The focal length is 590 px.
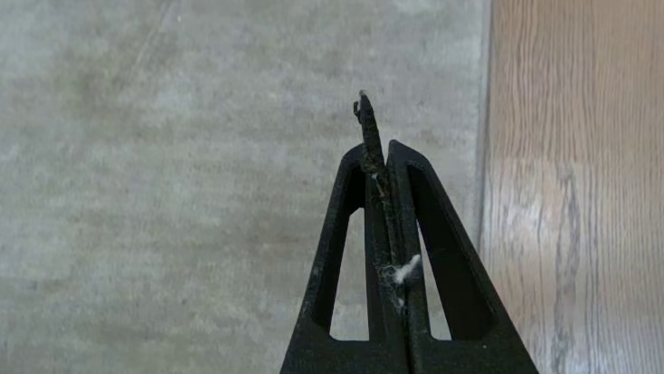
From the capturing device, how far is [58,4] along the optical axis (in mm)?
824

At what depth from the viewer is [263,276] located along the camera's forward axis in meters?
0.691

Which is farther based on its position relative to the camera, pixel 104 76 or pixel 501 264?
pixel 104 76

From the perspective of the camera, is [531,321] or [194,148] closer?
[531,321]

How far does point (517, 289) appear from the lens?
2.220 ft

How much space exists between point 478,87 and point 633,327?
337mm

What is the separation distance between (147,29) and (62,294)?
367 millimetres

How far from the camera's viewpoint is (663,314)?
2.162 feet

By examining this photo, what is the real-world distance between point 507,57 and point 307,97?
10.50 inches

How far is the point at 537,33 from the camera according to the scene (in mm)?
774

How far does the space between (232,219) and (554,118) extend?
421 mm

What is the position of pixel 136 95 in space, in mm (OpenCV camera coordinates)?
(-259, -120, 775)

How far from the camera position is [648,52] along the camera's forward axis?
757mm

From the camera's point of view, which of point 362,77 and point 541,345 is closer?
point 541,345

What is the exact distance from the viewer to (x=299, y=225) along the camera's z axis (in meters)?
0.708

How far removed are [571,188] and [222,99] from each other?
45.2 centimetres

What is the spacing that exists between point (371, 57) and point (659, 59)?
0.373 meters

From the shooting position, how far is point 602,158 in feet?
2.355

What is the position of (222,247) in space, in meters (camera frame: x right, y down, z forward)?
(-0.131, 0.073, 0.705)

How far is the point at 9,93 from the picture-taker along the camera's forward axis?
2.585 feet

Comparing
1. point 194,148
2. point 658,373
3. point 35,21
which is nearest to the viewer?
point 658,373

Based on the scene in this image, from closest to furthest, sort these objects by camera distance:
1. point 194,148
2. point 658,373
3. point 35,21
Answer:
point 658,373, point 194,148, point 35,21

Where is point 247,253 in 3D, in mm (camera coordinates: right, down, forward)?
(-101, 79, 701)
